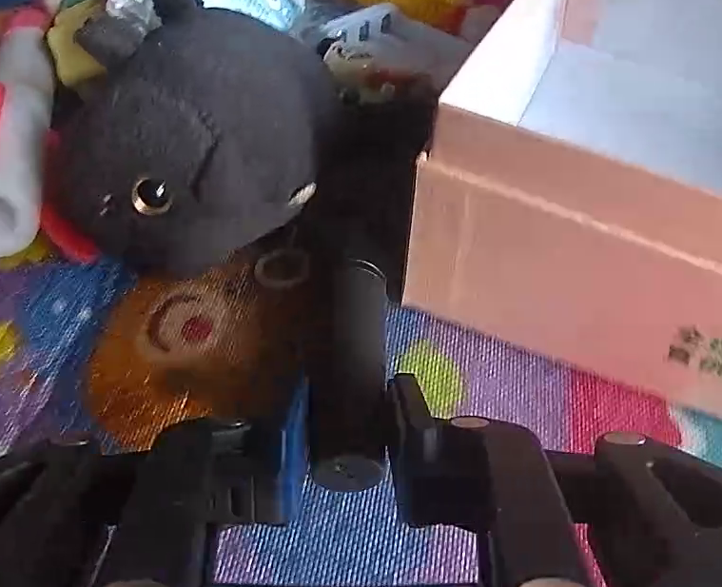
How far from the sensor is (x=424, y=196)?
0.17m

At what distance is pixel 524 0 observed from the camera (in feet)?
0.70

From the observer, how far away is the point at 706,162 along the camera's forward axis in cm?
26.5

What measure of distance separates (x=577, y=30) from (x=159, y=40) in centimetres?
21.7

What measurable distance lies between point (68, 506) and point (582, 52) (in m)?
0.31

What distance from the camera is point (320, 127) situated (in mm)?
197

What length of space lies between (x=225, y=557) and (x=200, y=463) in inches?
3.05

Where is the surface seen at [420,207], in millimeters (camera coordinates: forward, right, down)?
(176, 15, -21)

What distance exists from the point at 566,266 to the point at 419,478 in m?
0.08

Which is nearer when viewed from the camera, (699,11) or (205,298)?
(205,298)

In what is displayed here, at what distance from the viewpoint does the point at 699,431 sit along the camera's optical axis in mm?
177

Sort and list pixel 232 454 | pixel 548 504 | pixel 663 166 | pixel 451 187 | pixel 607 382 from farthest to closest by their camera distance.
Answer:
1. pixel 663 166
2. pixel 607 382
3. pixel 451 187
4. pixel 232 454
5. pixel 548 504

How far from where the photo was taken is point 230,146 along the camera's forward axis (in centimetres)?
17.4

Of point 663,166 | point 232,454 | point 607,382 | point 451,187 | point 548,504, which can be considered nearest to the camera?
point 548,504

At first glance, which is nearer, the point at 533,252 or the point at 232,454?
the point at 232,454

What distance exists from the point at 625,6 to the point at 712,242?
19.7 cm

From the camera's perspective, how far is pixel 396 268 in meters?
0.20

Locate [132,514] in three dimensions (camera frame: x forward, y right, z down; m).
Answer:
(0.073, -0.025, 0.025)

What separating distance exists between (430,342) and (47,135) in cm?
14.9

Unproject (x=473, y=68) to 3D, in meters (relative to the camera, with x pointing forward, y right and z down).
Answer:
(0.173, 0.029, -0.057)

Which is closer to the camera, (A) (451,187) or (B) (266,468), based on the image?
(B) (266,468)

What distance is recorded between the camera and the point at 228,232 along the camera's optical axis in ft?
0.62

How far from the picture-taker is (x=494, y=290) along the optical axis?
184mm
